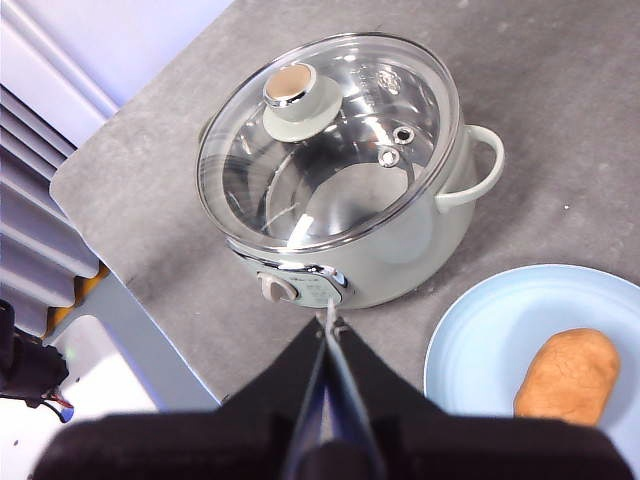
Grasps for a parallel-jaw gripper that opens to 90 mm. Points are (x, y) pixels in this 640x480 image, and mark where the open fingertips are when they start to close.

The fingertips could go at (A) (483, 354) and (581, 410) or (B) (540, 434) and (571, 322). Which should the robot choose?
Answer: B

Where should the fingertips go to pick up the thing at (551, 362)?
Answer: [[517, 357], [624, 409]]

